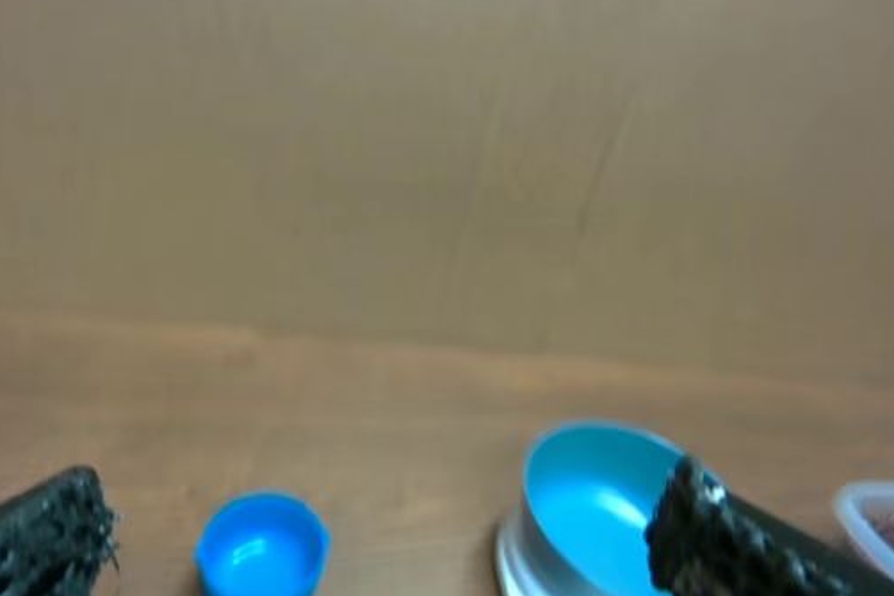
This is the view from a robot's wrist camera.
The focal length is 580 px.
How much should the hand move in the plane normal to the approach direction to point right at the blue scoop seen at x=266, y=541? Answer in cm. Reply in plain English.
The sideways and vertical offset from the gripper's axis to the blue scoop seen at x=266, y=541 is 9.9 centimetres left and 30.0 centimetres down.
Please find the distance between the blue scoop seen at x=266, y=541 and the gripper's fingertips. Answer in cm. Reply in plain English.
Right now, the blue scoop seen at x=266, y=541 is 40.2 centimetres from the gripper tips.
